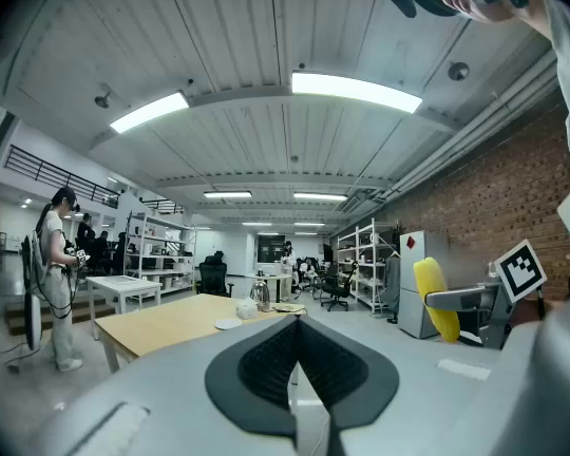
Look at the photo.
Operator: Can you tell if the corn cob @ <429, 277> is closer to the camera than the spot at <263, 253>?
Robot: yes
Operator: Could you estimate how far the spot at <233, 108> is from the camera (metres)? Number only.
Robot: 1.64
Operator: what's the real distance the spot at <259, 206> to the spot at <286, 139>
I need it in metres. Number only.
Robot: 2.87
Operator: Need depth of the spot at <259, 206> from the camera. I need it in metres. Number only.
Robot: 4.89
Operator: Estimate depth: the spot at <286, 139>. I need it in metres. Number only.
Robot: 2.21
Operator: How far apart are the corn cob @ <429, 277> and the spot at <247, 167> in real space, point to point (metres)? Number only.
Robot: 3.20
